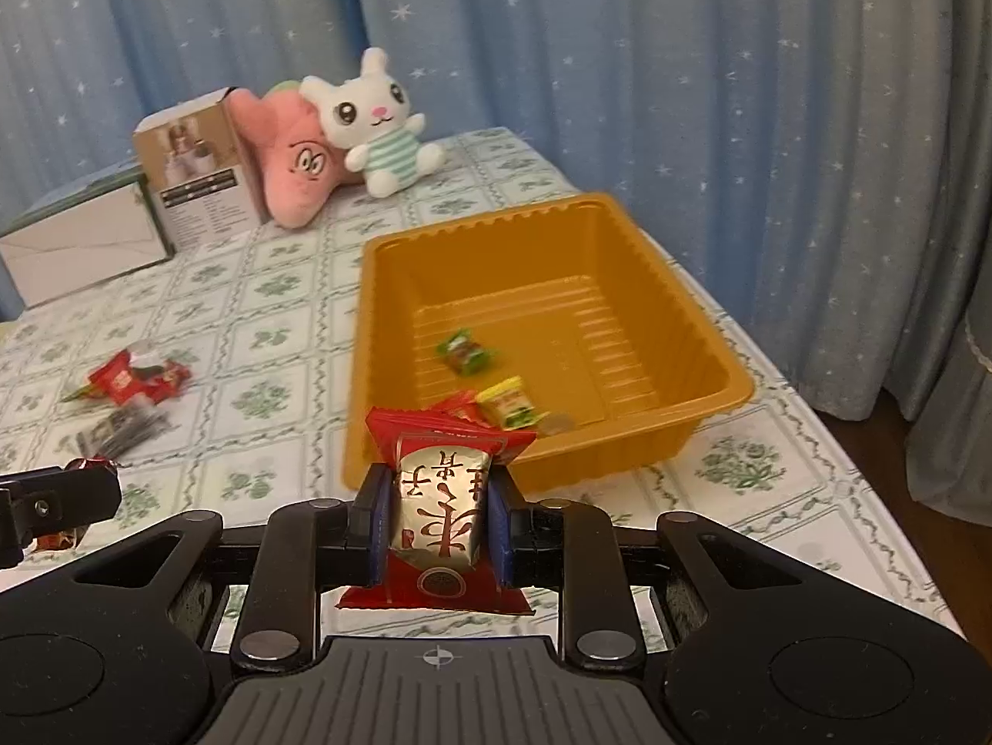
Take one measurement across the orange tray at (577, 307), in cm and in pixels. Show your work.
True size: about 21.1 cm
Edge pixels: (351, 387), (701, 311)
Size in the image = sqrt((701 - 351)^2 + (387 - 311)^2) = 358 px
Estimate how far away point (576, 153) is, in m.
0.943
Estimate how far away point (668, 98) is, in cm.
83.6
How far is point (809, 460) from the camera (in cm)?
28.3
